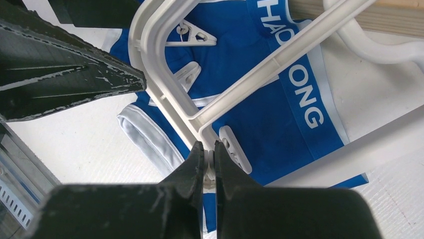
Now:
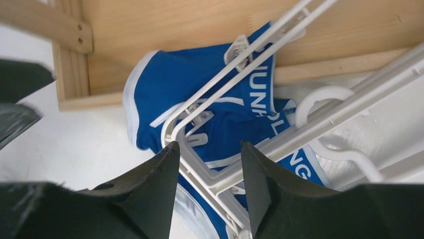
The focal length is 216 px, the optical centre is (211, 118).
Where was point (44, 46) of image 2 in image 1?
out of view
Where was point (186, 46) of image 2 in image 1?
out of view
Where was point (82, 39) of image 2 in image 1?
out of view
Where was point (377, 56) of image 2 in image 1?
out of view
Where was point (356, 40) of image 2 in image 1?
out of view
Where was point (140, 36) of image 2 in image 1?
out of view
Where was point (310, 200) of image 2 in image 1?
on the gripper
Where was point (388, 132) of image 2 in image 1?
out of view
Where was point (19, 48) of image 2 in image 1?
out of view
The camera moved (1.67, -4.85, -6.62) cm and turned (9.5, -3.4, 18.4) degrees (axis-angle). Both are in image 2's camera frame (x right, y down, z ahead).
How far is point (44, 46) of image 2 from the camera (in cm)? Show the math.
Same point in image 1: out of view, so can't triangulate
Estimated depth ~ 40.8 cm
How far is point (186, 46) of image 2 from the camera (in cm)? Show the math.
Same point in image 1: out of view, so can't triangulate
Estimated depth ~ 30.5 cm
